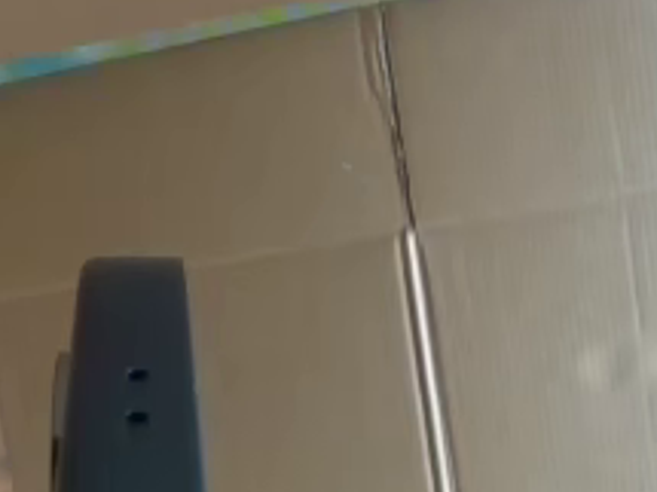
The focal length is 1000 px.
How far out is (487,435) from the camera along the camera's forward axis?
976 mm

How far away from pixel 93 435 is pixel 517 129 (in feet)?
2.970

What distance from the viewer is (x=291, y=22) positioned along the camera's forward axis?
0.972 metres

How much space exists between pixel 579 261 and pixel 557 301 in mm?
40

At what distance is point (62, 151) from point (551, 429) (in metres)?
0.542

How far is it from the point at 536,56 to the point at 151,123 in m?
0.358

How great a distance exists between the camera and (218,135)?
975mm

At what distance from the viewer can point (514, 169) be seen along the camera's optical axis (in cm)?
97.2

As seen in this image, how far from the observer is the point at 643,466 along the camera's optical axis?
97.7 cm

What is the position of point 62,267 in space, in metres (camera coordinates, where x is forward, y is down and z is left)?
(0.980, 0.020, 0.269)

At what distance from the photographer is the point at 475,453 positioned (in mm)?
977

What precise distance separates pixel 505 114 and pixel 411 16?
12.5 centimetres

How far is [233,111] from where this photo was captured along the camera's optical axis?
3.194 feet

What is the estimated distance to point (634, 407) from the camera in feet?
3.201

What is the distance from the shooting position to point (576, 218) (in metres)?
0.972

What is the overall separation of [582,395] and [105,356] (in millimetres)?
916

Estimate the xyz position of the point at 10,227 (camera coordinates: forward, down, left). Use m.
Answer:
(0.980, -0.021, 0.323)

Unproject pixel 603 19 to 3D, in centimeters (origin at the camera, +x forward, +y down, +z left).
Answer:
(96.9, -19.7, -23.5)
